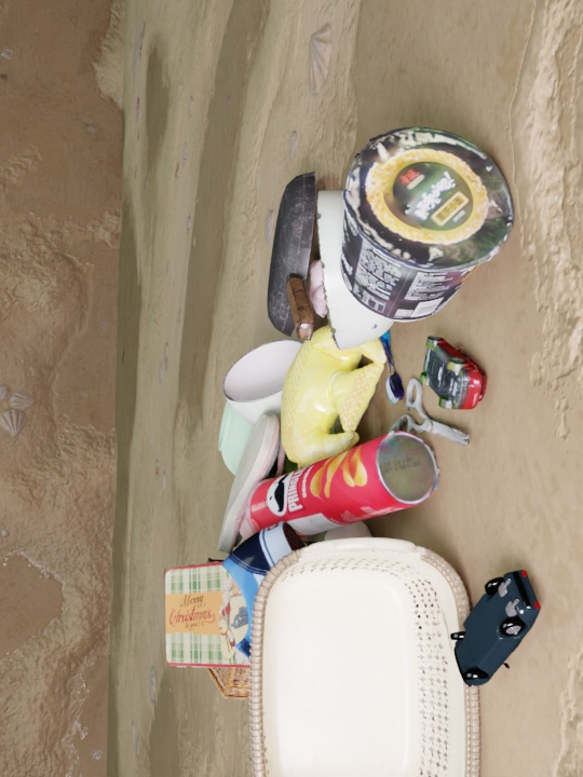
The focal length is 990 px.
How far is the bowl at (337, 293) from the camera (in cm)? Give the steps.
Opposite edges: (318, 191), (376, 339)
Physical size across the view: about 15.1 cm
Size in pixels = sqrt((376 - 318)^2 + (339 - 191)^2) = 159 px
Distance = focal length * physical size / size in pixels = 990 * 15.1 / 159 = 94.0 cm
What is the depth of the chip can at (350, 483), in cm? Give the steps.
Opposite edges: (240, 528), (436, 463)
Physical size across the view: about 20.0 cm
Size in pixels = sqrt((436 - 240)^2 + (528 - 463)^2) = 206 px
Distance = focal length * physical size / size in pixels = 990 * 20.0 / 206 = 96.1 cm
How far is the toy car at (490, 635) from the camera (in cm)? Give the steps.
Opposite edges: (529, 576), (461, 675)
Physical size across the view: about 9.0 cm
Size in pixels = sqrt((529 - 461)^2 + (675 - 576)^2) = 120 px
Distance = focal length * physical size / size in pixels = 990 * 9.0 / 120 = 74.2 cm
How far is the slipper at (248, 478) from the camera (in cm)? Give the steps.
Opposite edges: (274, 414), (228, 552)
Physical size across the view: about 17.4 cm
Size in pixels = sqrt((274 - 228)^2 + (552 - 414)^2) = 145 px
Distance = focal length * physical size / size in pixels = 990 * 17.4 / 145 = 118.8 cm
